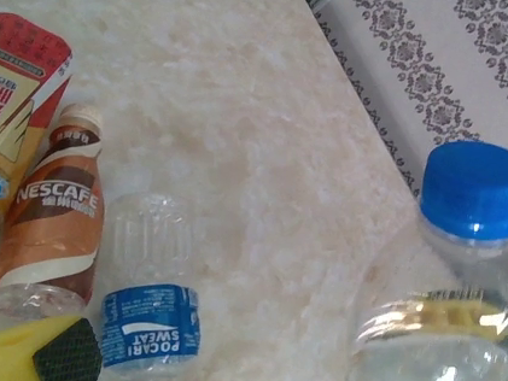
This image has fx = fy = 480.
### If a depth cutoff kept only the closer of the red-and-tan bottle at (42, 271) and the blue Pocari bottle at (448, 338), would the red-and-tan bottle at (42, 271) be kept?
no

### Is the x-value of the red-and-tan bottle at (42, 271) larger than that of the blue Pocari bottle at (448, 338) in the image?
no

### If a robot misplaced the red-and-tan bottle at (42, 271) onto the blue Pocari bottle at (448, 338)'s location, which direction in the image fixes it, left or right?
left

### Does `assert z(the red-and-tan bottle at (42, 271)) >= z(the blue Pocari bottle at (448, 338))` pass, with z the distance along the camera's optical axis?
yes

